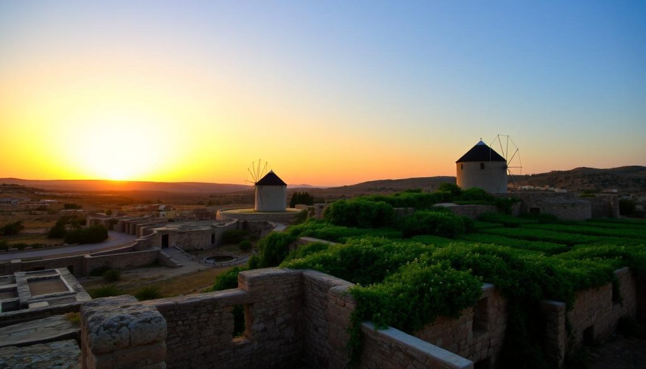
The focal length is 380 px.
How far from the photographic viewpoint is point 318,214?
55.5 feet

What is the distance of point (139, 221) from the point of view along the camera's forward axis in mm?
35094

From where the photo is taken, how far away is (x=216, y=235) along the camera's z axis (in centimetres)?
3028

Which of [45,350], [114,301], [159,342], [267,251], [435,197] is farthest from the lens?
[435,197]

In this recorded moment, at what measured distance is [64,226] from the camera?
3309cm

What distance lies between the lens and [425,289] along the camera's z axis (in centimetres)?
566

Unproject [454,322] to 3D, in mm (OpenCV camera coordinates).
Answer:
(2045, 2138, 5965)

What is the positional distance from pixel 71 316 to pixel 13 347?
214cm

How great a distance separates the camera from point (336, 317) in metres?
5.73

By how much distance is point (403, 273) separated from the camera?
623cm

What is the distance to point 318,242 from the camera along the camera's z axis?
9422mm

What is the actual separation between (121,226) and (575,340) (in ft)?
122

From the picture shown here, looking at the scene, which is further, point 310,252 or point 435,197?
point 435,197

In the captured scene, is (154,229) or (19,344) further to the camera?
(154,229)

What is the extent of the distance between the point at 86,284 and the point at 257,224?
576 inches

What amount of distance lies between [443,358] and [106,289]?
598 inches

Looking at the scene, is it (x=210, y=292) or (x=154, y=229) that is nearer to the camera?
(x=210, y=292)

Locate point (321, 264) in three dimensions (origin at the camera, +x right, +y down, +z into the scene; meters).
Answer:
(-0.03, 1.50, 7.19)

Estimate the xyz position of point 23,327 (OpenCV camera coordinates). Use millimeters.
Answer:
(-6196, 2951, 7941)

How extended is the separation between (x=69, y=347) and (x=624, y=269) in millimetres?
11345

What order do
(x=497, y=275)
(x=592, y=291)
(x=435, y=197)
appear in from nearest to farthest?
(x=497, y=275), (x=592, y=291), (x=435, y=197)

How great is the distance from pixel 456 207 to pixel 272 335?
11.2 meters

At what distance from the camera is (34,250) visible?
25.0 meters
